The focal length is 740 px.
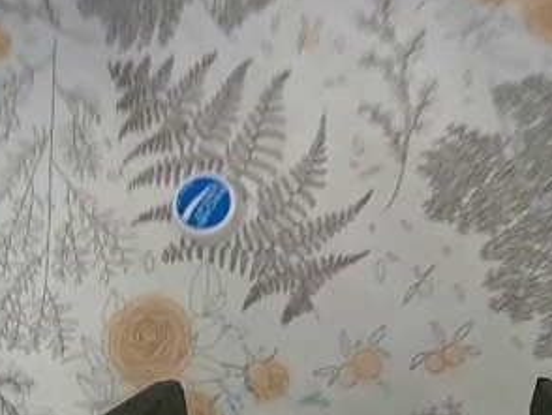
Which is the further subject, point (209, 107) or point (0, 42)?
point (0, 42)

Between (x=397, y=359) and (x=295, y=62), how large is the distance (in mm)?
148

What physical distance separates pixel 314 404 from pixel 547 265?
117 millimetres

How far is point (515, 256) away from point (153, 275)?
0.533 ft

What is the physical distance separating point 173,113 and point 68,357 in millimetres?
123

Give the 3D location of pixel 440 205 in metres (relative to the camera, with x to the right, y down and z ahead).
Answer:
(0.073, -0.001, 0.326)

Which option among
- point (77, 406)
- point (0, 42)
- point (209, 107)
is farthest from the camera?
point (0, 42)

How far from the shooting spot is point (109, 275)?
0.347m

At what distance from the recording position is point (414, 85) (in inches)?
13.59

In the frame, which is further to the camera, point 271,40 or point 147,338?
point 271,40

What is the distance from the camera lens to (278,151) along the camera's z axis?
13.73 inches

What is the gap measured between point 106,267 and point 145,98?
8.4 centimetres

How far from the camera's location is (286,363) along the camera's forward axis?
12.54 inches

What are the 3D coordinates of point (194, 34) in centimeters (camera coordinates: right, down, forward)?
(-3.8, -8.2, 37.6)

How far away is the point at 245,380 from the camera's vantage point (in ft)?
1.049

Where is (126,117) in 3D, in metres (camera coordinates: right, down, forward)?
(-0.070, -0.042, 0.370)

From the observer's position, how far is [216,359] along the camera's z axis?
0.325 meters

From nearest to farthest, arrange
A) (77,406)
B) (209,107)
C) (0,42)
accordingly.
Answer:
(77,406) → (209,107) → (0,42)

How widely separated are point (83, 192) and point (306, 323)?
12.4cm

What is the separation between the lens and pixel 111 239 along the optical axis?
35.2 centimetres

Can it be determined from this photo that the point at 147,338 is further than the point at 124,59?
No

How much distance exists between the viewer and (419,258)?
32.0cm

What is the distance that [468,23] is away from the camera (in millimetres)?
349
